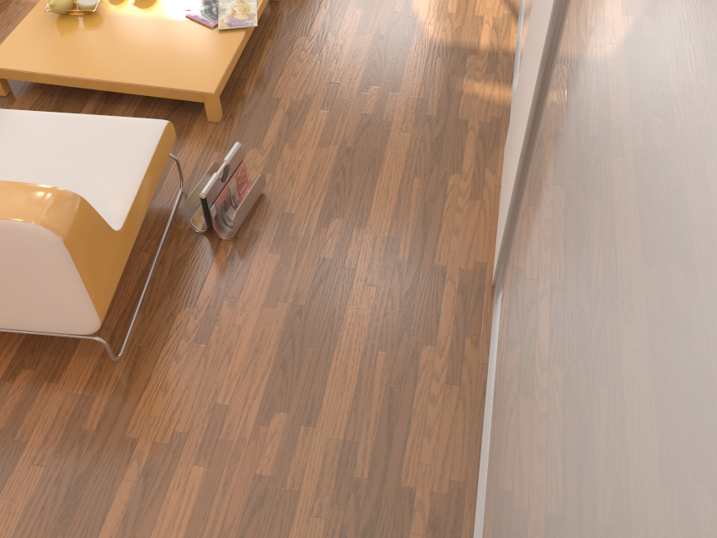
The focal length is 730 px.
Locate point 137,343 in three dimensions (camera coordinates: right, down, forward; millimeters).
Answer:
(-696, 236, 2320)

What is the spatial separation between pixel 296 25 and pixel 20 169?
1.63 meters

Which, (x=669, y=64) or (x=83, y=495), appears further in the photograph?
(x=83, y=495)

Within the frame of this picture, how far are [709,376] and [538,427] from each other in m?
0.70

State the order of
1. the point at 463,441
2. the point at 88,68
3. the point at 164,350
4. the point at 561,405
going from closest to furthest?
the point at 561,405 → the point at 463,441 → the point at 164,350 → the point at 88,68

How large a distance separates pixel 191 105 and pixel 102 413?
1.44 meters

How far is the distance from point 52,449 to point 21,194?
0.75 meters

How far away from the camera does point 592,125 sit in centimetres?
102

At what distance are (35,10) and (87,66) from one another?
1.79ft

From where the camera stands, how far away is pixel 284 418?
2.15 metres

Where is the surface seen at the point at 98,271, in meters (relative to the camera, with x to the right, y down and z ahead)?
(-0.71, 0.01, 2.01)

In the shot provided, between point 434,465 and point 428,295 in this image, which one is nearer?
point 434,465

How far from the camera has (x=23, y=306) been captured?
6.68 feet

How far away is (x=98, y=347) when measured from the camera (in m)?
2.31

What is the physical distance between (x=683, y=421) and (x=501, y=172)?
7.85 ft

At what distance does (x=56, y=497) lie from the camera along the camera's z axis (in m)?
2.00

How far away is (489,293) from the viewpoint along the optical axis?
96.1 inches

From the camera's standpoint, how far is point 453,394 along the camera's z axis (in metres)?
2.20

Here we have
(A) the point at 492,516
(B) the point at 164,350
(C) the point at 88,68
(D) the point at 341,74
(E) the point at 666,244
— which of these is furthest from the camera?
(D) the point at 341,74

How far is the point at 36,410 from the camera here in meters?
2.17

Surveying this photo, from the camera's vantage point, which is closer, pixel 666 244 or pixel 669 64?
pixel 666 244

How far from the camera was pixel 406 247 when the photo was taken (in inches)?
101

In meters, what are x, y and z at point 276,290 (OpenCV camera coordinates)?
(-0.27, 0.07, 2.45)
